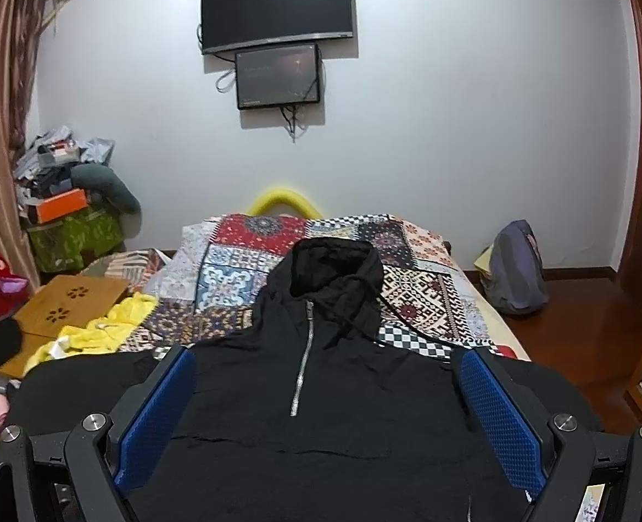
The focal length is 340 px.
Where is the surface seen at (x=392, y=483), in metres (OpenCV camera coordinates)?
(0.074, 0.233, 0.294)

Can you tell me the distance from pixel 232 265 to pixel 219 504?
599 mm

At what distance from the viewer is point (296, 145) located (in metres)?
1.559

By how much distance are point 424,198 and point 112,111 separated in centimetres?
178.1

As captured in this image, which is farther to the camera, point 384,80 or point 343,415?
point 384,80

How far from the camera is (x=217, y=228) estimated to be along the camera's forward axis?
0.890 meters

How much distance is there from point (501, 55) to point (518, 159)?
0.537 meters

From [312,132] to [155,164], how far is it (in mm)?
883

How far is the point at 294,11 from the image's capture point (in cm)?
122.2

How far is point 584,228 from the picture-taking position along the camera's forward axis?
1558 mm

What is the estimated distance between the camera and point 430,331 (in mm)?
618

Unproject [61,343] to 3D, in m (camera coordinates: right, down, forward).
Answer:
(-0.513, 0.164, 0.511)

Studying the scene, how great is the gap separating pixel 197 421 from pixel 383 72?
5.004ft

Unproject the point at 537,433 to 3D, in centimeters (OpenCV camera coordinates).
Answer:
(5.3, 4.3, 6.3)

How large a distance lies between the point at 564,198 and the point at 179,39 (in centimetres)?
222.5

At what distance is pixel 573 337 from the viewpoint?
4.057 feet

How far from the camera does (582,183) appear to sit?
57.24 inches

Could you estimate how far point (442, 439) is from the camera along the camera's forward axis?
13.99 inches

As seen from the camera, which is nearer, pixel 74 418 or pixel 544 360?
pixel 74 418

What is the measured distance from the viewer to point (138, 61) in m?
1.400

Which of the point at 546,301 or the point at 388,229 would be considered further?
the point at 546,301

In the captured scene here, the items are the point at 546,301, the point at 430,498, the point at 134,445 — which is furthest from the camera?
the point at 546,301

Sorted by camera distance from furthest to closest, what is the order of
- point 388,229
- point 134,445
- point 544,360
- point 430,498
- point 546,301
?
point 546,301 → point 544,360 → point 388,229 → point 430,498 → point 134,445
